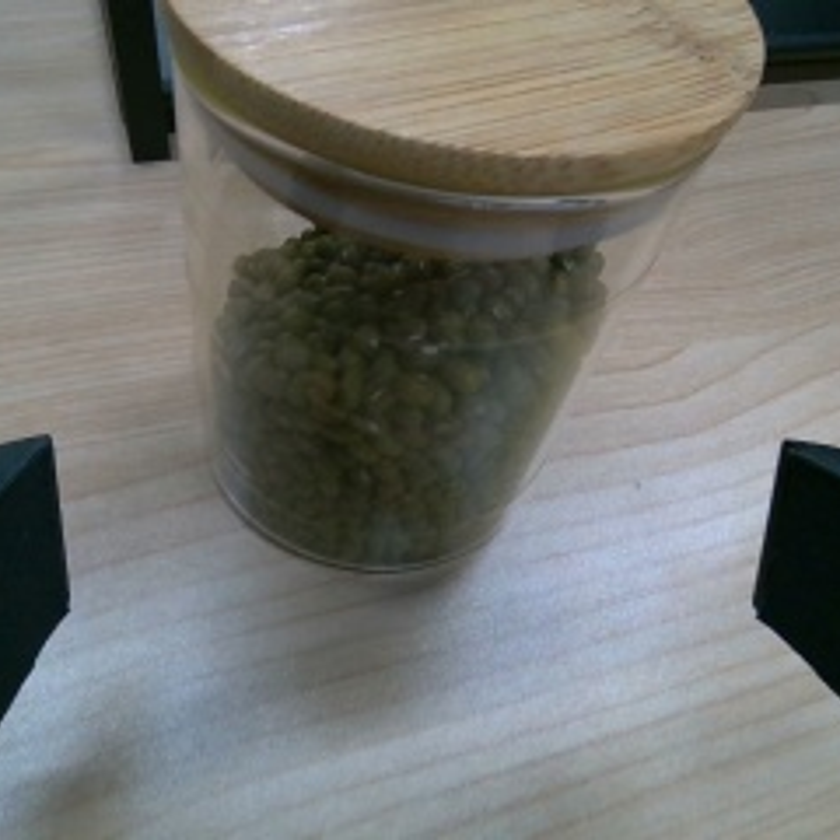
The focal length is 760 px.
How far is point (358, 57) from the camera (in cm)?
7.2
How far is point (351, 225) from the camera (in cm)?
7.6
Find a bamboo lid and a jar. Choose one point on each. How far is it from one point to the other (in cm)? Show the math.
Bamboo lid: at (495, 96), depth ≈ 7.1 cm
Jar: at (446, 152), depth ≈ 6.7 cm
Gap across the image ≈ 0.9 cm
Depth gap = 7.1 − 6.7 = 0.4 cm
Total distance = √(gap across the image² + depth gap²) = √(0.9² + 0.4²) = 1.0 cm
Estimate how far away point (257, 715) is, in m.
0.12
